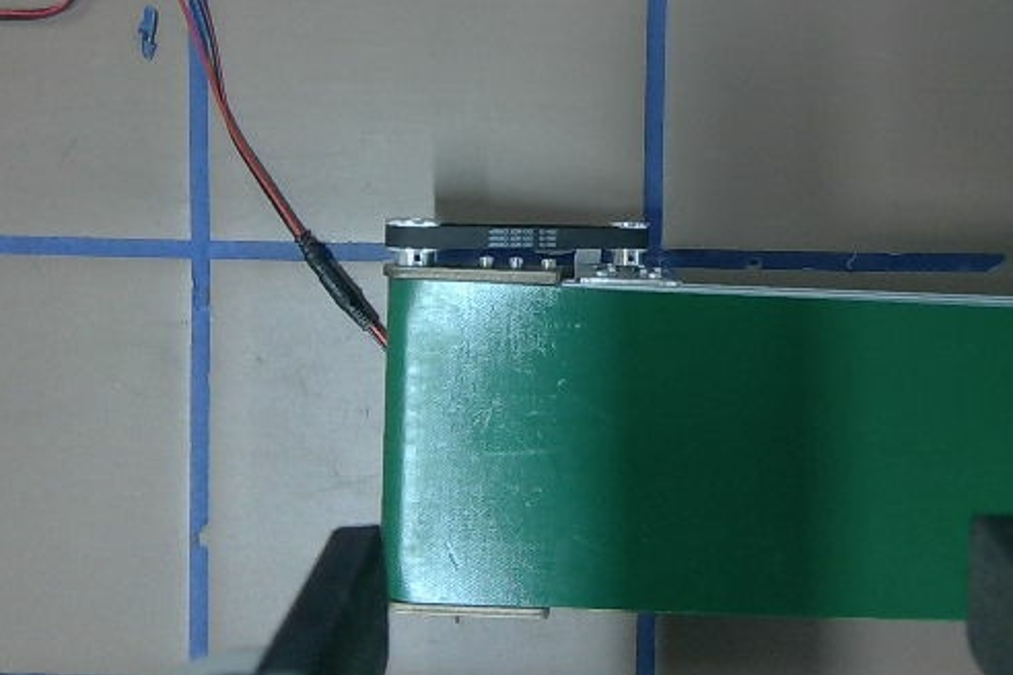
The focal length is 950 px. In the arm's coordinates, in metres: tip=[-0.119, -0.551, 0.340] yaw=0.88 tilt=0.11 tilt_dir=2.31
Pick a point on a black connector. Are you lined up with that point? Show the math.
Black connector: pixel (326, 266)
Spot straight below the gripper: (618, 325)
Gap right in the image ≈ -0.151 m
Gap up in the image ≈ 0.024 m
Image right, in the arm's axes = (cos(yaw), sin(yaw)) = (cos(0.88), sin(0.88)) = (0.637, 0.771)
Image up, in the arm's axes = (-sin(yaw), cos(yaw)) = (-0.771, 0.637)
Move = gap right × image right + gap up × image up = -0.151 × (0.637, 0.771) + 0.024 × (-0.771, 0.637) = (-0.115, -0.101) m
New position = tip + move = (-0.119, -0.551) + (-0.115, -0.101) = (-0.234, -0.652) m
Length of the move = √((-0.115)² + (-0.101)²) = 0.153 m
Lined up (within 0.02 m)? 0.153 ≥ 0.02, so no
